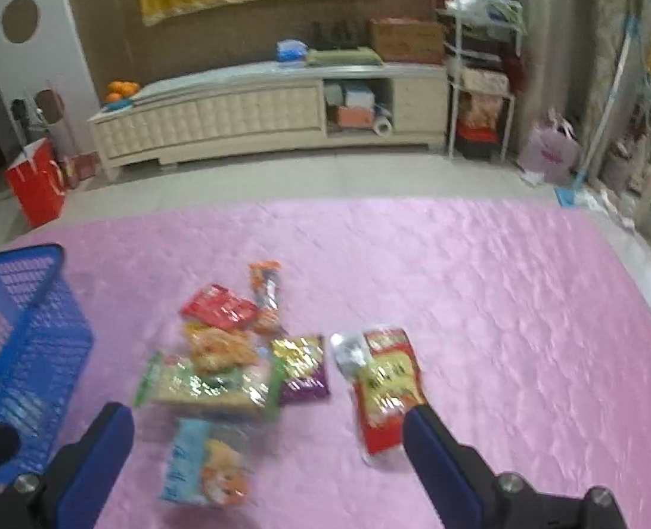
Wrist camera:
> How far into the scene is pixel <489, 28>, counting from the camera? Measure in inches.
Roughly 49.3 in from the viewpoint.
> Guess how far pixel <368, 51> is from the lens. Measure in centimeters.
Around 144.9 cm.
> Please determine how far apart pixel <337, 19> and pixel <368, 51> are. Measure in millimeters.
They're about 291 mm apart.
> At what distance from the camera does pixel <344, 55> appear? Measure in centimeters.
About 140.0 cm.
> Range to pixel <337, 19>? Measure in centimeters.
152.2 cm, roughly.
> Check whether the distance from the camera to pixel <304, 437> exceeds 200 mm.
Yes.
